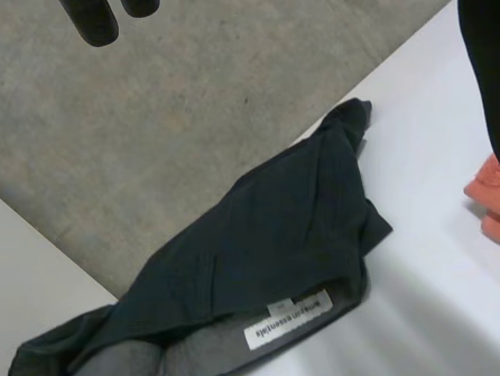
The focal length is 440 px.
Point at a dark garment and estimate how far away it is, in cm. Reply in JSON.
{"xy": [295, 227], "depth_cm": 37.6}
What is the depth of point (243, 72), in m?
0.676
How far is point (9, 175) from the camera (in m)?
0.633
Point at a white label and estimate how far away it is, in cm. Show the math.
Location: (272, 328)
Edge pixels: (247, 341), (329, 297)
Apparent span = √((329 - 247)² + (341 - 297)²) = 93 px
Real span ≈ 7.2 cm
Distance = focal length · real span / apparent span = 440 · 7.2 / 93 = 34.1 cm
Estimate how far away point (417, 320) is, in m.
0.275
